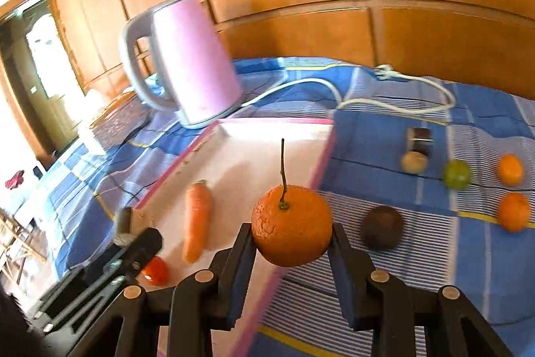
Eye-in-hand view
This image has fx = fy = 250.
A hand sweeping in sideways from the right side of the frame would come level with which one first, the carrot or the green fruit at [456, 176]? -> the green fruit
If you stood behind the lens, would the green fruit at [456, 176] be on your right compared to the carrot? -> yes
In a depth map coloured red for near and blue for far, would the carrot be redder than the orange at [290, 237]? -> no
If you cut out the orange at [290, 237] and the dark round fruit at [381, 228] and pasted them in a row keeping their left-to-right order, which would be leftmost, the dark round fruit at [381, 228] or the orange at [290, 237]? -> the orange
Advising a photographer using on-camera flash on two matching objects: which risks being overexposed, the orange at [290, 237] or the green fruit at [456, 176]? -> the orange
